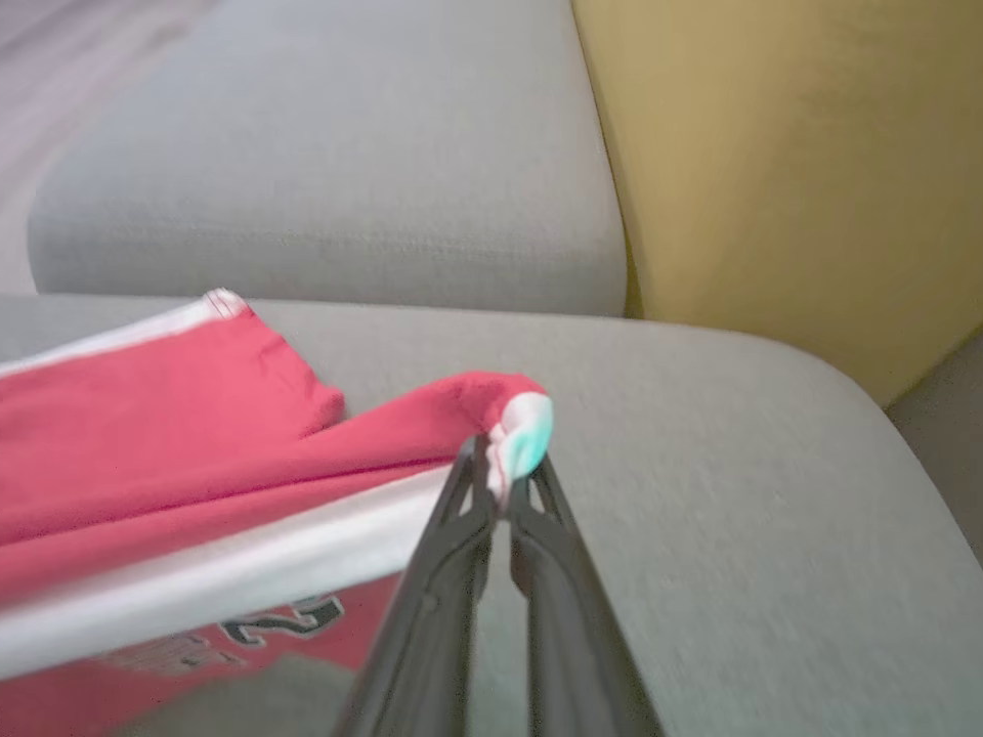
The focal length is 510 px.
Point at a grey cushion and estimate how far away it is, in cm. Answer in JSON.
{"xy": [351, 157], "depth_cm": 45.2}
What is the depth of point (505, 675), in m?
0.185
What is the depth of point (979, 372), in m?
0.475
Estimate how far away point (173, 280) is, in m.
0.434
